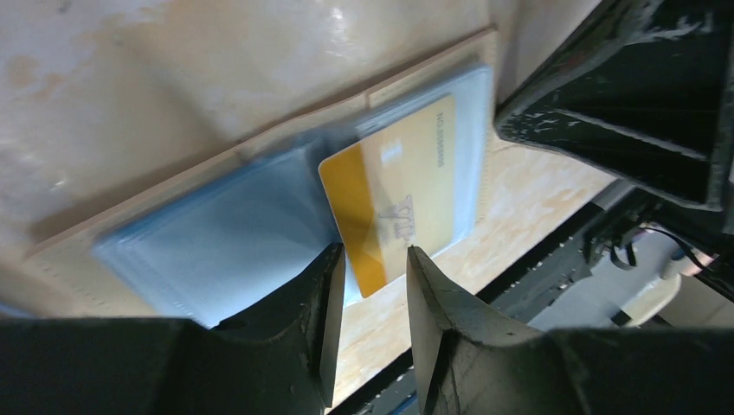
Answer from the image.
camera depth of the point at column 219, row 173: 11 centimeters
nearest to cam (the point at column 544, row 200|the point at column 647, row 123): The point at column 647, row 123
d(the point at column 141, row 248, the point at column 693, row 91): 16 centimeters
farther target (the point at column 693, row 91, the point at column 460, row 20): The point at column 460, row 20
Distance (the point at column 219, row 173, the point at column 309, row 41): 5 centimeters
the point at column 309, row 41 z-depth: 10 centimeters
